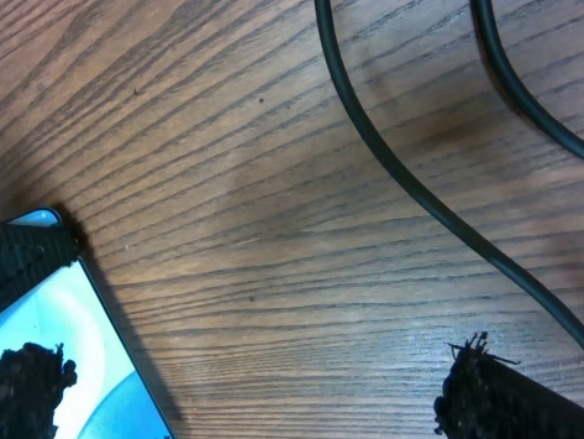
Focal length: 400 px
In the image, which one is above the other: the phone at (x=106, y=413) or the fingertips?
The fingertips appear above the phone at (x=106, y=413) in the image.
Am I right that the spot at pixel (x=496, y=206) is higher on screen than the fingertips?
Yes.
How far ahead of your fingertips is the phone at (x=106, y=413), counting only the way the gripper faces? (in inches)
The phone at (x=106, y=413) is 3.2 inches ahead.
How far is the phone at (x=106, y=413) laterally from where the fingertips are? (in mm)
Approximately 82 millimeters to the left.
